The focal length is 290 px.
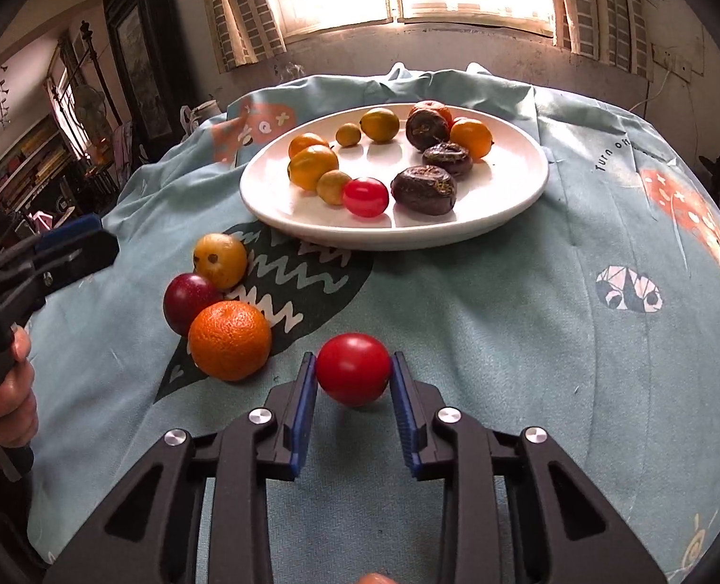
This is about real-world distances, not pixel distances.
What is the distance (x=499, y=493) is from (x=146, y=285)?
11.15 inches

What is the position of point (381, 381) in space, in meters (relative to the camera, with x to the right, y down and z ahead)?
(0.008, 0.035, 0.110)

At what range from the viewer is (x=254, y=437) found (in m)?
0.07

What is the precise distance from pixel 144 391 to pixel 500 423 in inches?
8.03

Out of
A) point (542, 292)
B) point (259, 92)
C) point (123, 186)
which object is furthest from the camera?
point (123, 186)

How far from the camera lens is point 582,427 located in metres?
0.09

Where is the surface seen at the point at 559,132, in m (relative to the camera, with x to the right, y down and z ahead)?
(0.234, -0.184, 0.242)

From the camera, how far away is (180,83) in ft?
3.28

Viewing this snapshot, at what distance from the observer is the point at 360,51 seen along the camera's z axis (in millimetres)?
818

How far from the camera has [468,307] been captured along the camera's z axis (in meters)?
0.14

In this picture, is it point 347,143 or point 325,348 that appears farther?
point 347,143

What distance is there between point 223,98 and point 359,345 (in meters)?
1.64

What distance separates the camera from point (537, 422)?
97mm

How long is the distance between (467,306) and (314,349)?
0.08 metres

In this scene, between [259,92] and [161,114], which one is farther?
[161,114]

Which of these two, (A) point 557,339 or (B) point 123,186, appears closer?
(A) point 557,339

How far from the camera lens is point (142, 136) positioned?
4.187 feet

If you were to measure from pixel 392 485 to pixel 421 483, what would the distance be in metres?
0.01

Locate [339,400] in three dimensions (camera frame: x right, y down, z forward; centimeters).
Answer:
(-0.8, 4.4, 11.3)

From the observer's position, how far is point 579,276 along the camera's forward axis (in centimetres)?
13.8

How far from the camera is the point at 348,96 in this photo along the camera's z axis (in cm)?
33.6

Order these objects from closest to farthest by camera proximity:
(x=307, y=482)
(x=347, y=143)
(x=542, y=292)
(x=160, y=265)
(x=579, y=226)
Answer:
1. (x=307, y=482)
2. (x=542, y=292)
3. (x=579, y=226)
4. (x=160, y=265)
5. (x=347, y=143)

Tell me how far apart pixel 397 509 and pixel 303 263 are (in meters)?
0.15
